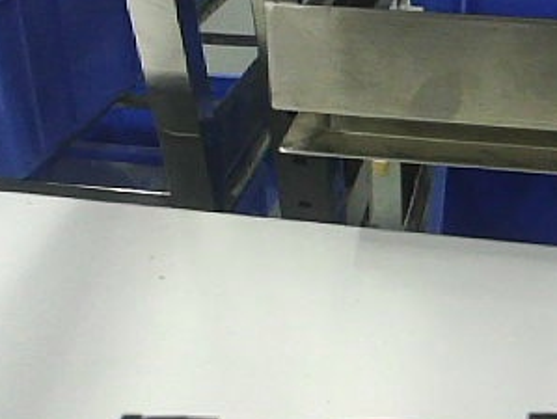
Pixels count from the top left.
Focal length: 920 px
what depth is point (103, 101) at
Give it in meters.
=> approx. 0.921m
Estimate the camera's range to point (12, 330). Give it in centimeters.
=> approx. 61.5cm
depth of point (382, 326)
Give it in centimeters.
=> approx. 58.3cm
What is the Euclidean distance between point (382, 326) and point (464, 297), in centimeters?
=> approx. 5.9cm
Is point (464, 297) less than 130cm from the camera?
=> yes
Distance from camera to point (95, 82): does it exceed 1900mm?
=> no
